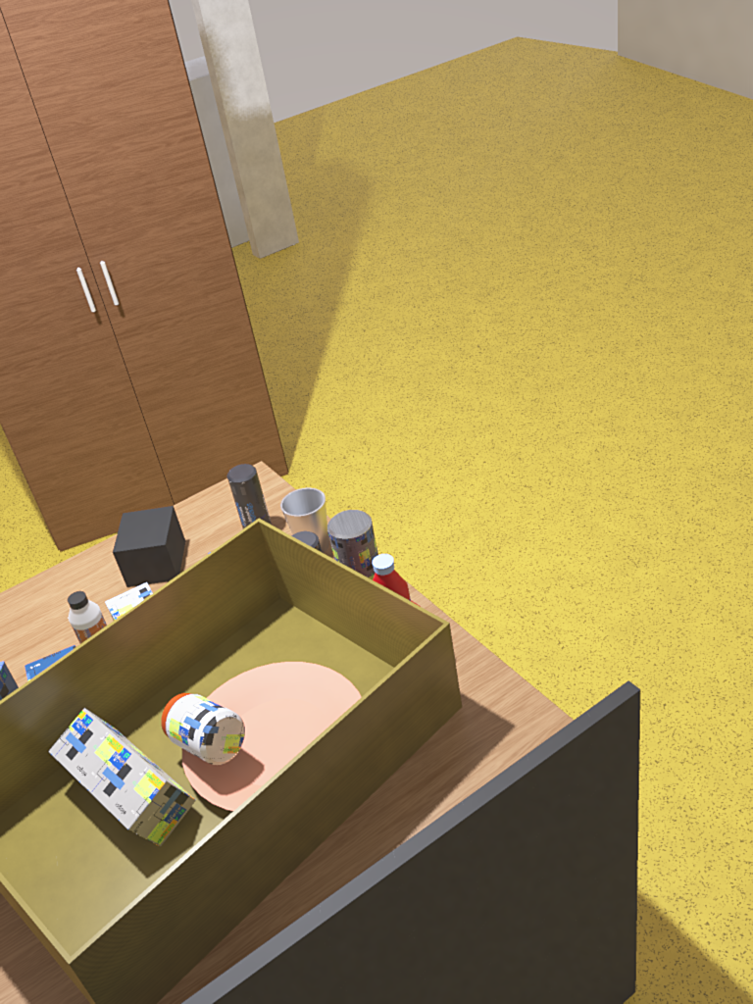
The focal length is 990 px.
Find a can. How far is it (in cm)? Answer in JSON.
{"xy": [248, 494], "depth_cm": 173.5}
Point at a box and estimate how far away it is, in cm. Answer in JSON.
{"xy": [149, 546], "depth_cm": 168.8}
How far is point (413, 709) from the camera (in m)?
1.321
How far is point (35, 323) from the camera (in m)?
2.507
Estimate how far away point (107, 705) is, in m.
1.458
